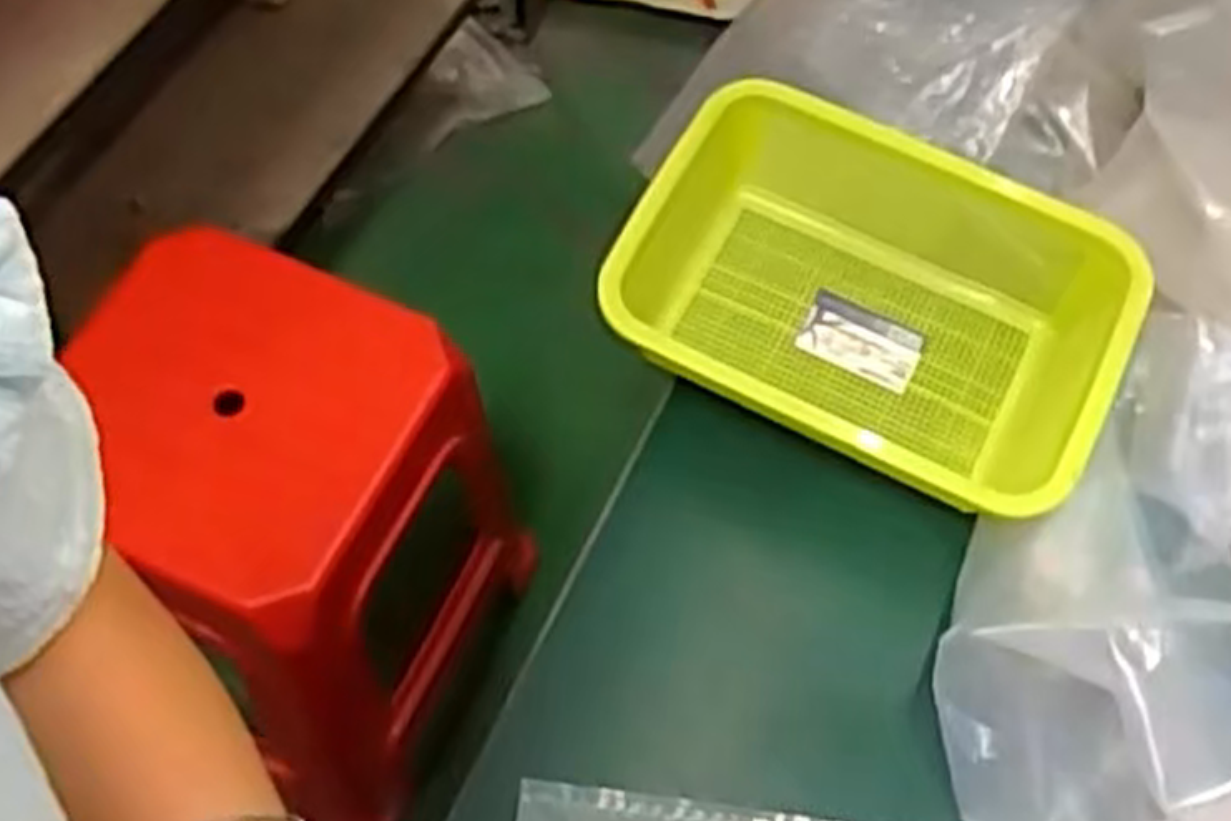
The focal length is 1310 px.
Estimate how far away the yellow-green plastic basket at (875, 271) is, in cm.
74.4
